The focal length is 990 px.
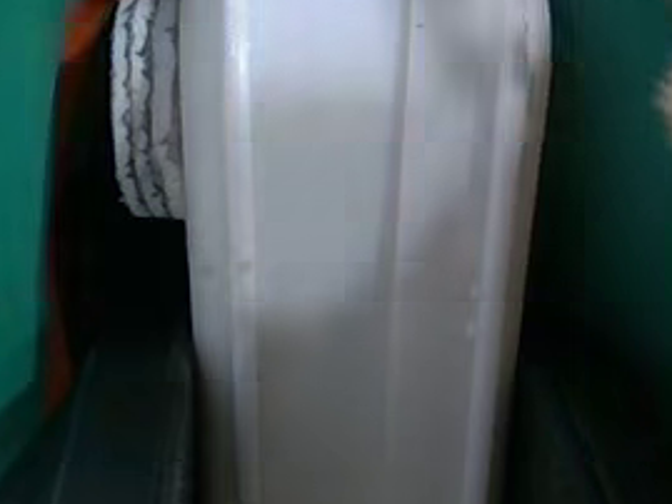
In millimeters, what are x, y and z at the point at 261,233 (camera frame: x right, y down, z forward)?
(-6, -1, 73)

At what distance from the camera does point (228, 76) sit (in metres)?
0.07

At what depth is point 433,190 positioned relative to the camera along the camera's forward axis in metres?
0.07

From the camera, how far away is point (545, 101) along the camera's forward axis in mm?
72

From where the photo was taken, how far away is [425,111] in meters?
0.07

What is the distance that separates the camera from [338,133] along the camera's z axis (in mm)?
72

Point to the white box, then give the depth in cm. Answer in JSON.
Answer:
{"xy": [355, 340], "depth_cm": 7.4}

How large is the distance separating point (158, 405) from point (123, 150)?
0.02 m

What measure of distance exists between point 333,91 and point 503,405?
27 mm

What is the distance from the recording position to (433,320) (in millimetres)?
74

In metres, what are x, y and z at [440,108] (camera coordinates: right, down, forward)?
(0.007, -0.010, 0.072)

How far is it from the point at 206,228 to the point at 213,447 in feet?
0.06

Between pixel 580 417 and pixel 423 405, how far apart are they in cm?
1.2

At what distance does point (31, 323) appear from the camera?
71 millimetres

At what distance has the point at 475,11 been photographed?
7.2 centimetres
